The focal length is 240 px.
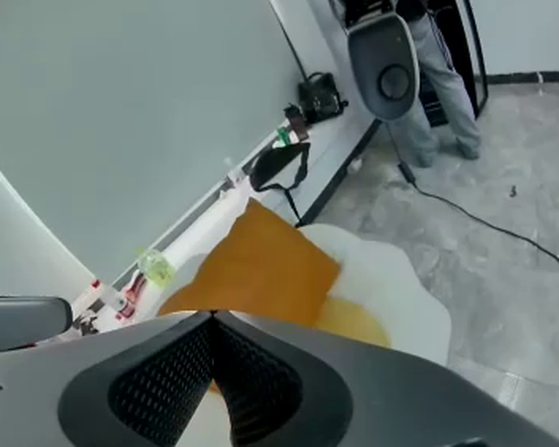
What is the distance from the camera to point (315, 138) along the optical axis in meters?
1.369

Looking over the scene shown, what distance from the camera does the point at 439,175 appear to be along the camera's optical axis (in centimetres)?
125.5

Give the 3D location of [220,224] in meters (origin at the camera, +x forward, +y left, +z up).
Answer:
(1.068, 0.262, -0.007)

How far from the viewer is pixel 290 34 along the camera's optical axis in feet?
4.293

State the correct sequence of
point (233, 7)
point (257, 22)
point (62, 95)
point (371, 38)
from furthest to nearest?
point (257, 22) > point (233, 7) > point (371, 38) > point (62, 95)

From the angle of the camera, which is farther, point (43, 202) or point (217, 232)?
point (217, 232)

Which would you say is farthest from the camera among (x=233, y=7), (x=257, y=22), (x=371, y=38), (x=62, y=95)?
(x=257, y=22)

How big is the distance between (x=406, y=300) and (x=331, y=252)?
27.1 centimetres

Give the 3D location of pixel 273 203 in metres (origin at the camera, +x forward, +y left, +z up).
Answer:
(1.176, 0.029, 0.095)

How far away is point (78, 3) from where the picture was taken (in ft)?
1.623

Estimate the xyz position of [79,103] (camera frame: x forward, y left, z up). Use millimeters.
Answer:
(628, 730, 443)

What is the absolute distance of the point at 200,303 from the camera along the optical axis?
21.98 inches

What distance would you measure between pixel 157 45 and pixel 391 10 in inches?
39.76

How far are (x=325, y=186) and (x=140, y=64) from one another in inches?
46.58

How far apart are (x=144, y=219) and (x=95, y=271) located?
30.8cm

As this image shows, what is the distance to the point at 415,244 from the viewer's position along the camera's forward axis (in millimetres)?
1055

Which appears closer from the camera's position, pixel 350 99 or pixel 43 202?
pixel 43 202

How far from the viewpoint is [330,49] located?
130.4cm

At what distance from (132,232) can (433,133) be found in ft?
5.314

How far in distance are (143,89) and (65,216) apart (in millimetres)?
613

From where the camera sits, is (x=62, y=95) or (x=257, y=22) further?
(x=257, y=22)

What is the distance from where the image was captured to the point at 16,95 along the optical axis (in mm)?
449

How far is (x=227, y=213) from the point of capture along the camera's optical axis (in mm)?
1117
